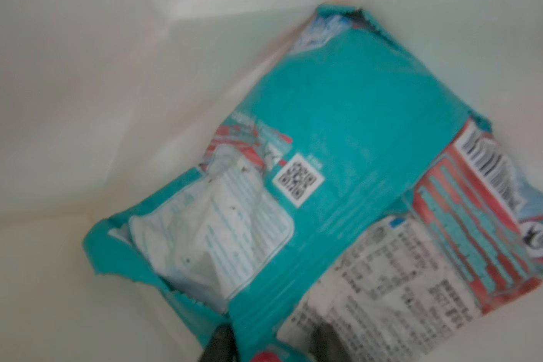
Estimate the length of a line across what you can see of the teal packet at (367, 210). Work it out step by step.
Physical size ≈ 11.0 cm
Edge pixels: (236, 339), (471, 110)
Apparent size = √((471 − 236)² + (339 − 110)²) = 328 px
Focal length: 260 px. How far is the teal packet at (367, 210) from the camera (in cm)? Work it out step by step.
Depth = focal length × physical size ÷ apparent size = 260 × 11.0 ÷ 328 = 8.7 cm
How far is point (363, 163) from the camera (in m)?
0.087
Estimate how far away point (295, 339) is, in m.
0.087
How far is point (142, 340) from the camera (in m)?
0.115
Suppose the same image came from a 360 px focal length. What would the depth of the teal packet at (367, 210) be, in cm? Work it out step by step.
Depth = focal length × physical size ÷ apparent size = 360 × 11.0 ÷ 328 = 12.1 cm
